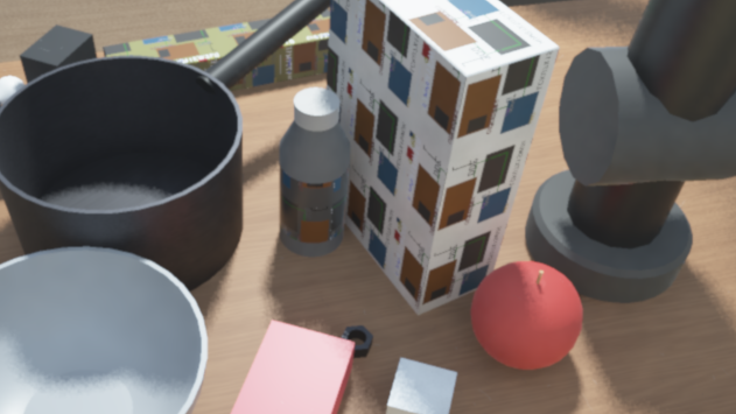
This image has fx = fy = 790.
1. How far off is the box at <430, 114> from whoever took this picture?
The scene depth at the box at <430, 114> is 45.4 cm.
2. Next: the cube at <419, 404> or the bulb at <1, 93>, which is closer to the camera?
Comparing how far the cube at <419, 404> and the bulb at <1, 93> are from the camera, the nearer is the cube.
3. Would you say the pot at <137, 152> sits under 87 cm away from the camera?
yes
